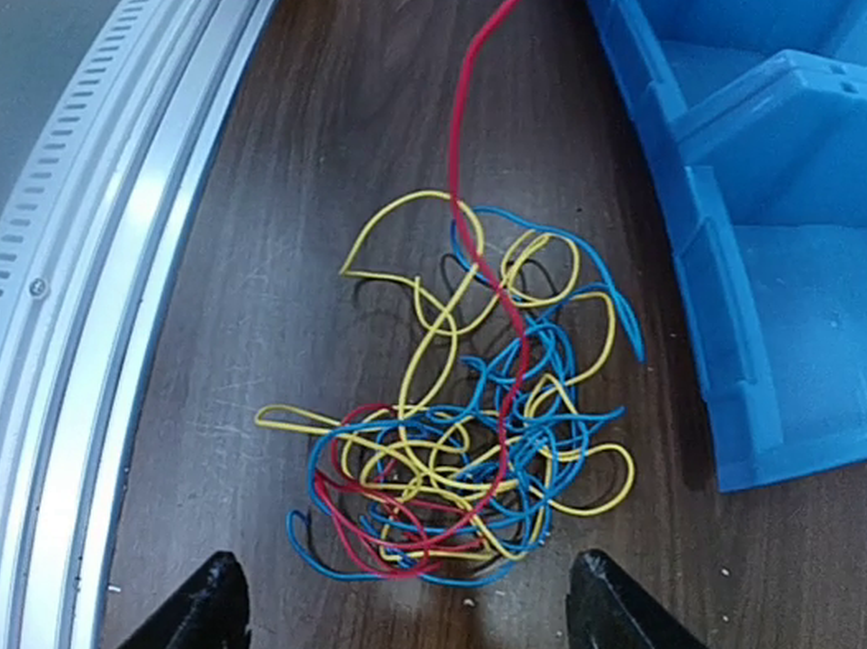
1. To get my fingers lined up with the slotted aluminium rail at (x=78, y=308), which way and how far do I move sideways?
Roughly 165 millimetres left for the slotted aluminium rail at (x=78, y=308).
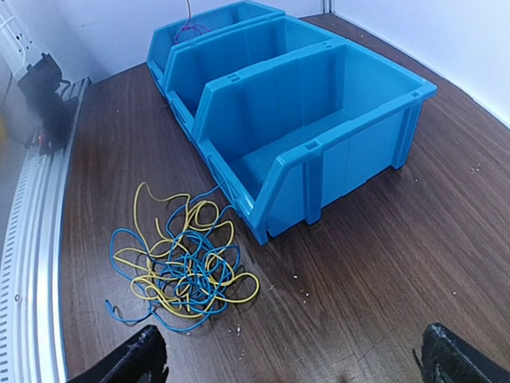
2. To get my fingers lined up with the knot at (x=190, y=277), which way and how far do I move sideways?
Roughly 101 millimetres left for the knot at (x=190, y=277).
